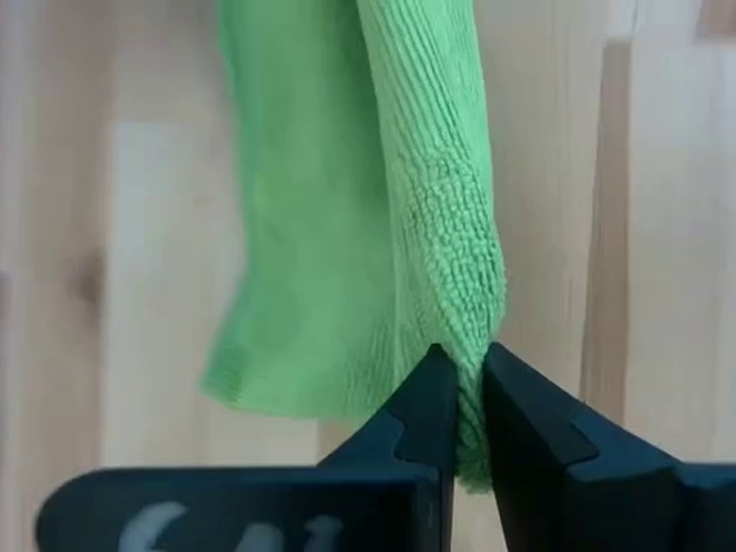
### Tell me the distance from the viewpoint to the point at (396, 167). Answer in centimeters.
about 10.3 cm

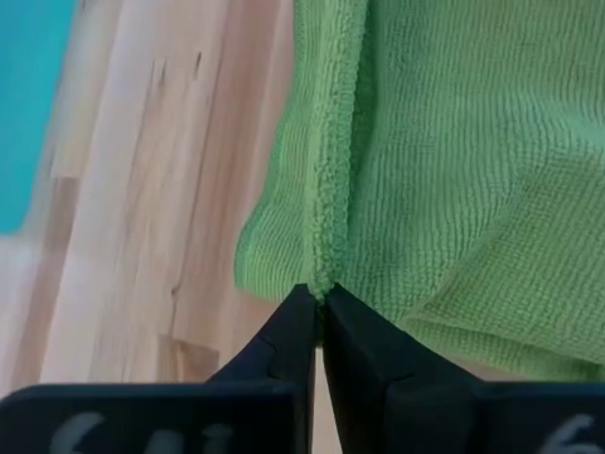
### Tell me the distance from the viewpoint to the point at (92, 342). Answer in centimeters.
about 23.1 cm

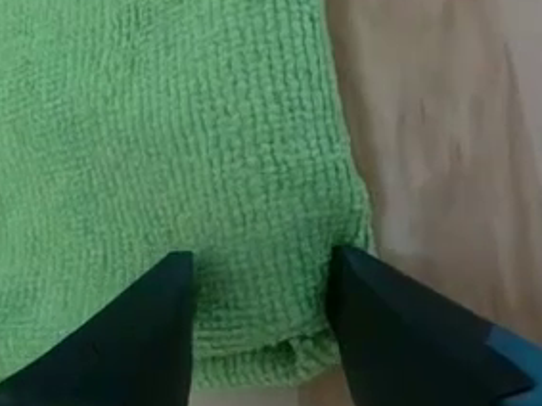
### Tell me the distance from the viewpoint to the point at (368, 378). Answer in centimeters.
about 9.2 cm

